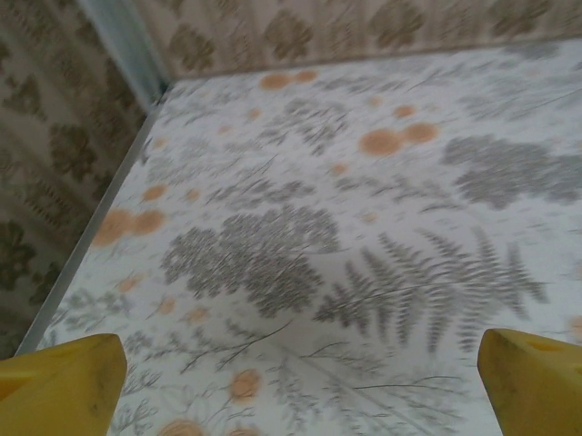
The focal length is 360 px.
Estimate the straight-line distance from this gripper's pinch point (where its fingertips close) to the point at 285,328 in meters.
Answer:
0.169

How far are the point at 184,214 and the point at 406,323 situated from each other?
8.72 inches

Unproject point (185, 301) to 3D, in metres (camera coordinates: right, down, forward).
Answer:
(-0.087, 0.066, 0.284)

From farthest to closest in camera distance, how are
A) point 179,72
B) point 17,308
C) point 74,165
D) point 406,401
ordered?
point 179,72, point 74,165, point 17,308, point 406,401

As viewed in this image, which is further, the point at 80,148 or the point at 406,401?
the point at 80,148

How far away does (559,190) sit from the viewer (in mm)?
285

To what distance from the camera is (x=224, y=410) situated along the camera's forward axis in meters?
0.229

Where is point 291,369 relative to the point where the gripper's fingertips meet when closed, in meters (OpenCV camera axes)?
(-0.004, 0.067, 0.144)

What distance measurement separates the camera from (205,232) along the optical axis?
0.323m

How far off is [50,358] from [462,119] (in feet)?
1.247

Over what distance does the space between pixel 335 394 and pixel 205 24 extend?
479 millimetres

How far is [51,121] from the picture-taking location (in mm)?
386

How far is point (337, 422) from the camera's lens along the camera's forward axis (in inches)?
8.42

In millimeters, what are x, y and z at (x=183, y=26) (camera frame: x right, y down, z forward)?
(-153, -265, 485)

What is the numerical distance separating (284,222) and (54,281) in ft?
0.884

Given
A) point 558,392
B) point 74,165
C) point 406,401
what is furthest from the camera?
point 74,165

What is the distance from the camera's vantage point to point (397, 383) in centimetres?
22.1

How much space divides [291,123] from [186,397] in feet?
0.947

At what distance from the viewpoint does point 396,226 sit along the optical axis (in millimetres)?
292

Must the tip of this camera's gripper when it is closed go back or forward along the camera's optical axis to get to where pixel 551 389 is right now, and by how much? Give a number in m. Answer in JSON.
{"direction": "back", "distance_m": 0.025}

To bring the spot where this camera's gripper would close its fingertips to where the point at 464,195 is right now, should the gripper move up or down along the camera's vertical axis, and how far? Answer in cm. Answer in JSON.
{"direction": "up", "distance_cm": 5.4}

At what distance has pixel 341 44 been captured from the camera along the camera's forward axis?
0.483m

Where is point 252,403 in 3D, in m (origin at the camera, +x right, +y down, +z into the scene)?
(-0.027, 0.121, 0.229)

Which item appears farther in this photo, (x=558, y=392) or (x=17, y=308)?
(x=17, y=308)

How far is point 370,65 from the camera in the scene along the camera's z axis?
0.442 metres

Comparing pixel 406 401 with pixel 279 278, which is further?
pixel 279 278

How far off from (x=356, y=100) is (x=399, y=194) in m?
0.149
